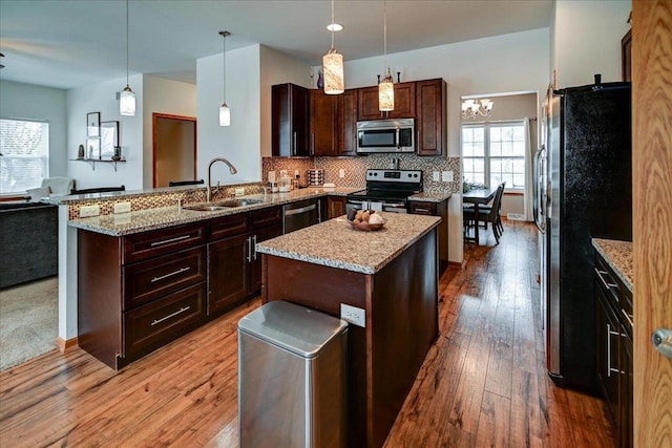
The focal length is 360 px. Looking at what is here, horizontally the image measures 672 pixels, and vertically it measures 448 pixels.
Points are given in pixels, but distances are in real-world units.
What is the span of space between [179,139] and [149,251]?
18.2 feet

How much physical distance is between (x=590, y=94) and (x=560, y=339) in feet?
4.45

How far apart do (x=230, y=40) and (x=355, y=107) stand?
1.72 m

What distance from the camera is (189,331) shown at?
2852 millimetres

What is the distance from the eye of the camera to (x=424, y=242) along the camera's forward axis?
2338mm

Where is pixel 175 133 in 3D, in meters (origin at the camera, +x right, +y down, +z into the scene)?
(-3.24, -1.83, 7.24)

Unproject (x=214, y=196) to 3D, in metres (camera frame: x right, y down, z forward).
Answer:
(-1.26, -0.28, 3.71)

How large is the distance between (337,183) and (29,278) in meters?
3.87

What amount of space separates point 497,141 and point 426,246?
7.33 m

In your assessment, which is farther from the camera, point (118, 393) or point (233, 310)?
point (233, 310)

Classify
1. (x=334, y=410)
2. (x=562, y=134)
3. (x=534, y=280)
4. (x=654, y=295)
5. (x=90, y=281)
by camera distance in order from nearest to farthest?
(x=654, y=295) → (x=334, y=410) → (x=562, y=134) → (x=90, y=281) → (x=534, y=280)

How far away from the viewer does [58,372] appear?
231 cm

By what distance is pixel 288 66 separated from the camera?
16.2ft

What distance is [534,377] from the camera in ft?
7.35

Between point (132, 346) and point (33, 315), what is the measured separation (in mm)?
1479

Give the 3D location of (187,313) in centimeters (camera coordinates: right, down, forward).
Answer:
(-114, 69, 276)

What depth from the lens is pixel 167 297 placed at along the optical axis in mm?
2580

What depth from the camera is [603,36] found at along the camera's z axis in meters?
2.93

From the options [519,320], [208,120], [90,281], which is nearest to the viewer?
[90,281]

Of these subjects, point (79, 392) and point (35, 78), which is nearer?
point (79, 392)

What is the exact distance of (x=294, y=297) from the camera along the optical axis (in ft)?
5.83

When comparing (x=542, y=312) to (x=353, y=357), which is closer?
(x=353, y=357)

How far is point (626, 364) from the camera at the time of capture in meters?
1.37
